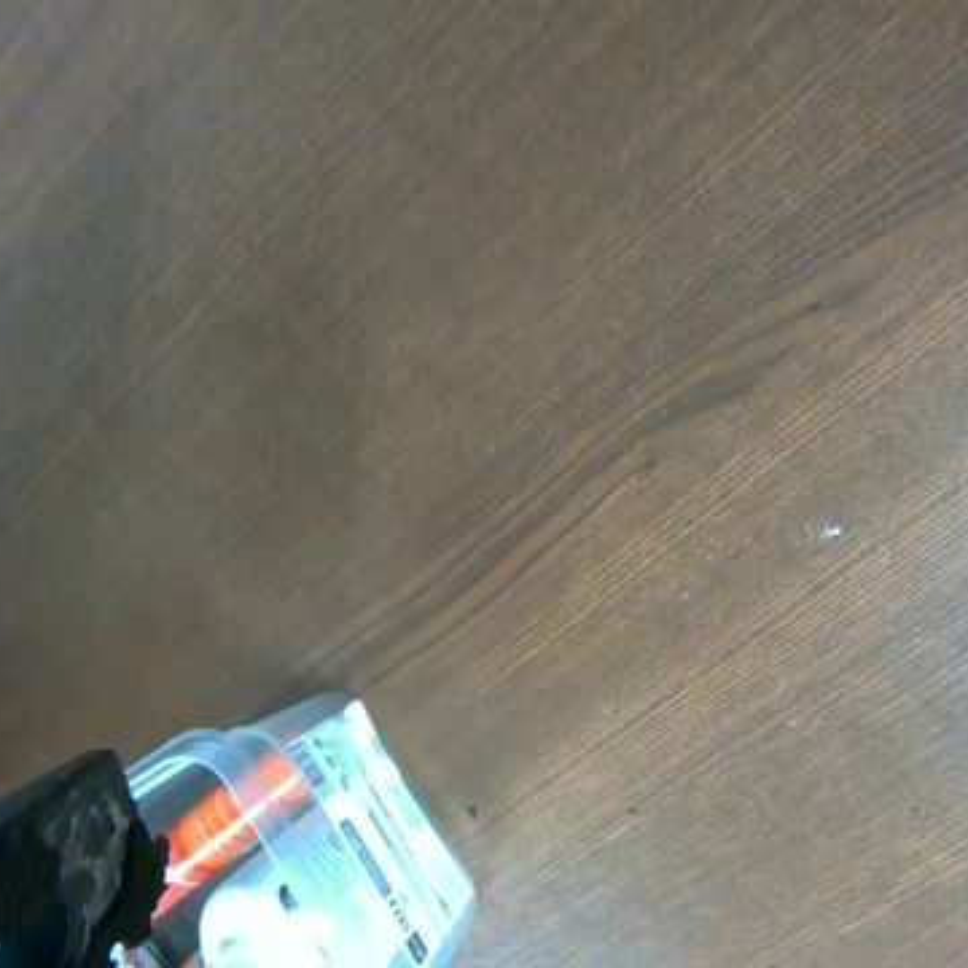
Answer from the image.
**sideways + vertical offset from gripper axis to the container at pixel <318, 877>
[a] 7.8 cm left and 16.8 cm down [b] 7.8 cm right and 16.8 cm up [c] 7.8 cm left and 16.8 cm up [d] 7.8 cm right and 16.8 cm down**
[a] 7.8 cm left and 16.8 cm down

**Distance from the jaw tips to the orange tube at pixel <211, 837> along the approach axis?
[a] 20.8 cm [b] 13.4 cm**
[b] 13.4 cm

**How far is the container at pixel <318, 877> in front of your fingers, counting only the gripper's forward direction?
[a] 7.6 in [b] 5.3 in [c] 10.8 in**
[b] 5.3 in

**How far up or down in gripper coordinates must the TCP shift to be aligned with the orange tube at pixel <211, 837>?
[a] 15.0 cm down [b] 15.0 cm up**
[a] 15.0 cm down

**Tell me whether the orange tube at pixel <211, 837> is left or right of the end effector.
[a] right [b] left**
[b] left

